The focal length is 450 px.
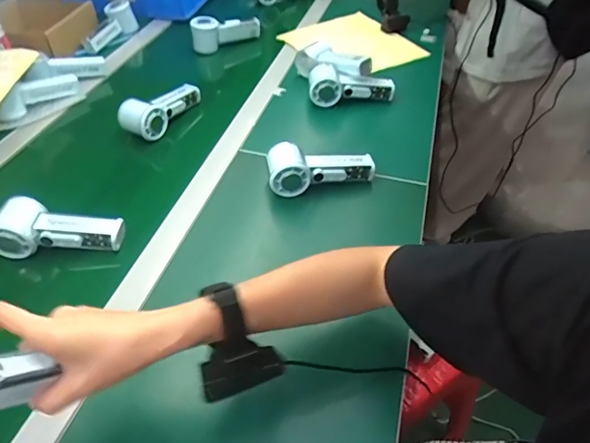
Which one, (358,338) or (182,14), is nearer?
(358,338)

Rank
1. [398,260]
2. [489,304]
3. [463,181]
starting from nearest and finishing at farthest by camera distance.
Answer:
[489,304] < [398,260] < [463,181]

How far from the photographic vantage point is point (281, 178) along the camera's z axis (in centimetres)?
62.1

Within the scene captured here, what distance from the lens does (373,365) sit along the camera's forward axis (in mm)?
493

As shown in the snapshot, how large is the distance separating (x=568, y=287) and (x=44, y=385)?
0.36m

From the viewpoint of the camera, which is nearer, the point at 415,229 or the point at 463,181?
the point at 415,229

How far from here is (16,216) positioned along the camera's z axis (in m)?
0.55

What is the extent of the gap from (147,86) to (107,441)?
0.88 meters

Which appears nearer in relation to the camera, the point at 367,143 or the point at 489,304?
the point at 489,304

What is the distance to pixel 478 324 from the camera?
0.31 metres

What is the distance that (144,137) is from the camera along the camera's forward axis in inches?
29.36

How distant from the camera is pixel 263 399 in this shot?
0.44 m

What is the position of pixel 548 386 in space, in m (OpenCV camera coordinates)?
(0.156, 0.102, 0.278)

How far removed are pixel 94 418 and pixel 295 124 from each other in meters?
0.69

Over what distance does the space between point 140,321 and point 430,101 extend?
0.79 meters

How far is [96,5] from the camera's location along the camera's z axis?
1.16m

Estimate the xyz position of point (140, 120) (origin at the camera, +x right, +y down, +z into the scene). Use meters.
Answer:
(-0.248, -0.163, 0.725)

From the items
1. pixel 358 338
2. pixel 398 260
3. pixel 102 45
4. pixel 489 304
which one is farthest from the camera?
pixel 102 45

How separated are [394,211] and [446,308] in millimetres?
367

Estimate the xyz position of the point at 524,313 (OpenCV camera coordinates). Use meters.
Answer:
(0.143, 0.057, 0.282)

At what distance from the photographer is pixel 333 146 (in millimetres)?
1071

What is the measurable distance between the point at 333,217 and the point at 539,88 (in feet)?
2.21

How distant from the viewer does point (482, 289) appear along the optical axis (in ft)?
1.02
